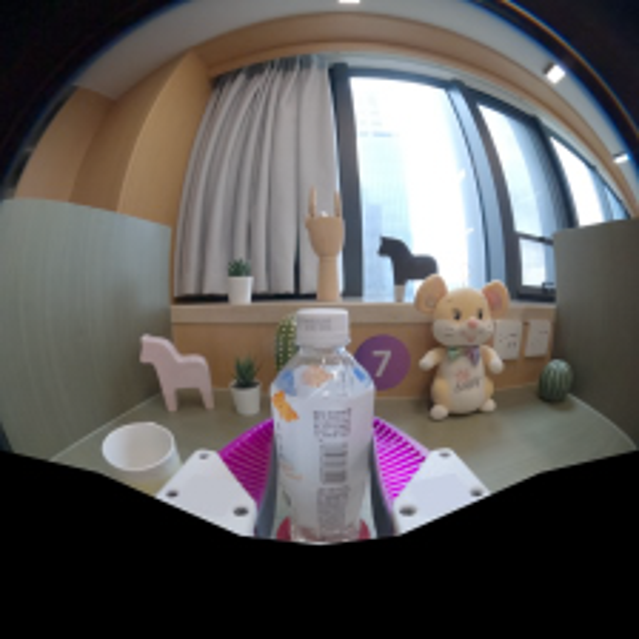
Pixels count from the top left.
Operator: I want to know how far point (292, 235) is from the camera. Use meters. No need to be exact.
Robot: About 0.78 m.
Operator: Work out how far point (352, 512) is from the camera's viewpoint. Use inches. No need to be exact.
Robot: About 5 in.
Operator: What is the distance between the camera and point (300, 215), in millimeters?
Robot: About 798 mm.
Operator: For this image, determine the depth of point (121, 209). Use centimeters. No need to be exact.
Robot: About 56 cm.
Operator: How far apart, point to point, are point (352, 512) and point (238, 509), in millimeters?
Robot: About 98 mm.
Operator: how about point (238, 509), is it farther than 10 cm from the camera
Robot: No.
